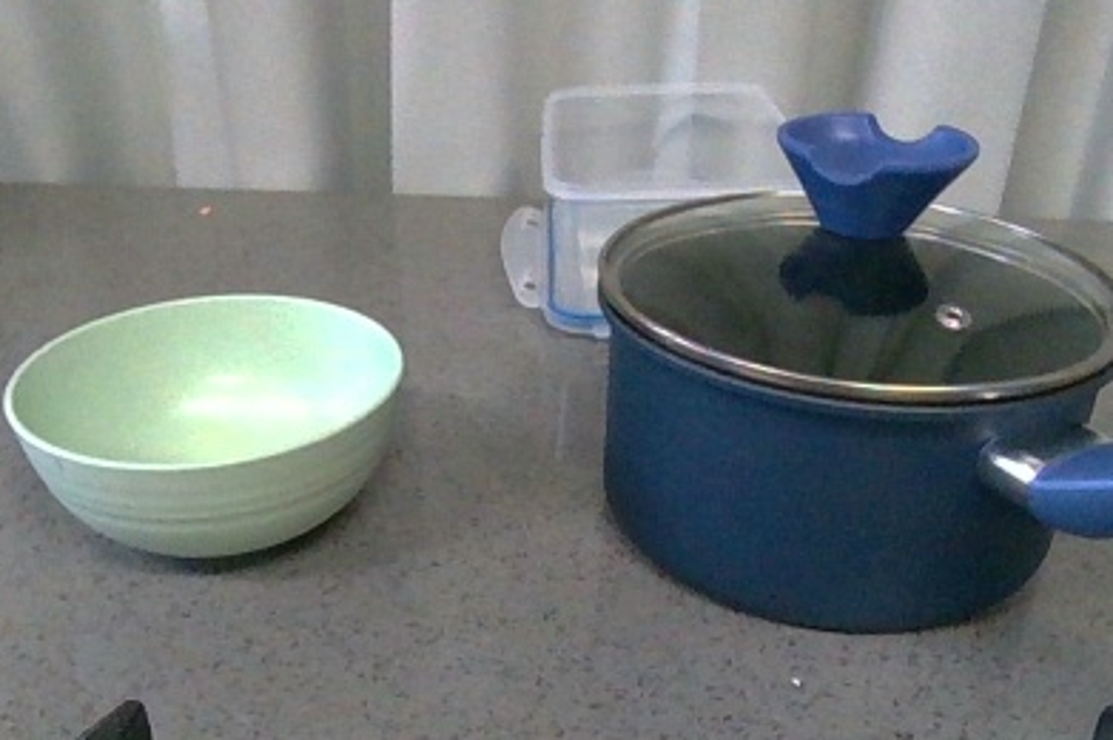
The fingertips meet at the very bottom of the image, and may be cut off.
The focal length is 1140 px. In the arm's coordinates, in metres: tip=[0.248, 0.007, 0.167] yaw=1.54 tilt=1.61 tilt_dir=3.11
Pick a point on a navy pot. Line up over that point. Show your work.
Navy pot: pixel (846, 453)
Where the gripper would land: below the picture
Error right in the picture ≈ 0.086 m
Error up in the picture ≈ 0.210 m
Picture right, in the arm's axes = (cos(yaw), sin(yaw)) = (cos(1.54), sin(1.54)) = (0.031, 1.000)
Picture up, in the arm's axes = (-sin(yaw), cos(yaw)) = (-1.000, 0.031)
Move = error right × picture right + error up × picture up = 0.086 × (0.031, 1.000) + 0.210 × (-1.000, 0.031) = (-0.207, 0.093) m
New position = tip + move = (0.248, 0.007) + (-0.207, 0.093) = (0.041, 0.100) m
Distance to move = √((-0.207)² + 0.093²) = 0.227 m
Already lined up (within 0.02 m)? 0.227 ≥ 0.02, so no
